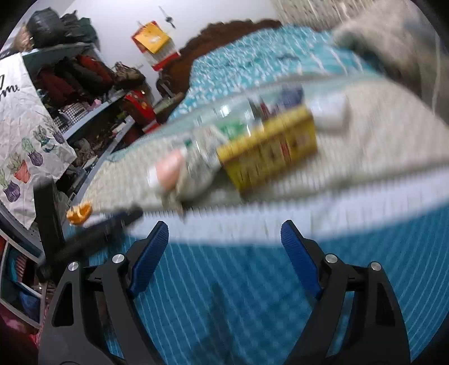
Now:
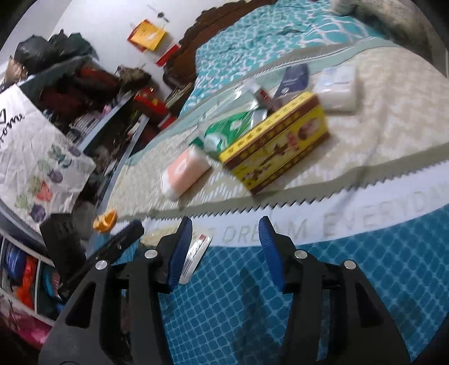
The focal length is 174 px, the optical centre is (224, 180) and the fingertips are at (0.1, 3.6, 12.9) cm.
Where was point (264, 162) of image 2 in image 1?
[258, 165]
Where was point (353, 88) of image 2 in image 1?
[342, 113]
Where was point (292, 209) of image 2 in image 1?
[281, 209]
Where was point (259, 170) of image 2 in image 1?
[252, 172]
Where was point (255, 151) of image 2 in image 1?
[252, 154]
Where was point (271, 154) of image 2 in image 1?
[265, 159]
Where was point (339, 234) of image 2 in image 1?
[325, 231]
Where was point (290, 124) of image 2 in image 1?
[286, 134]
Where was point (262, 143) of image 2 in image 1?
[260, 147]
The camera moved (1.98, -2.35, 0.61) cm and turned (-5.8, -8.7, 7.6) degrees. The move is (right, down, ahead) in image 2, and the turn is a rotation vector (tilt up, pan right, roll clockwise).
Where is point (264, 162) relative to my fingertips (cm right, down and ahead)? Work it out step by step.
In image 1: (258, 165)
Lens distortion: small
Without the rotation = (258, 165) rotated by (5.8, 8.7, -7.6) degrees = (284, 140)
Shift in y = 140 - 162 = -22 px
Pixels from centre = 140 - 180 = -40 px
Depth = (focal length × move down - pixels from centre × move ahead) / shift = (174 × (-2.35) - (-40) × 0.61) / (-22) = (-408.9 - (-24.4)) / (-22) = -384.5 / (-22) = 17.5 cm
Right of the camera = (x - centre x) × depth / focal length = (264 - 224) × 17.5 / 174 = 4.0 cm
Down from the camera = (y - centre y) × depth / focal length = (162 - 180) × 17.5 / 174 = -1.8 cm
Offset = (right, down, depth) - fingertips = (4.0, -1.8, 17.5) - (0.1, 3.6, 12.9) = (3.9, -5.4, 4.6) cm
Would the fingertips close on that exact spot? no
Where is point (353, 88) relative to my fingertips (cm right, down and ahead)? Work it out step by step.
In image 1: (342, 113)
Lens distortion: too large to triangulate
Depth ≈ 14.5 cm
Right of the camera ≈ 15.8 cm
Down from the camera ≈ -11.2 cm
Offset = (right, down, depth) - fingertips = (15.8, -11.2, 14.5) - (0.1, 3.6, 12.9) = (15.7, -14.8, 1.6) cm
Would the fingertips close on that exact spot? no
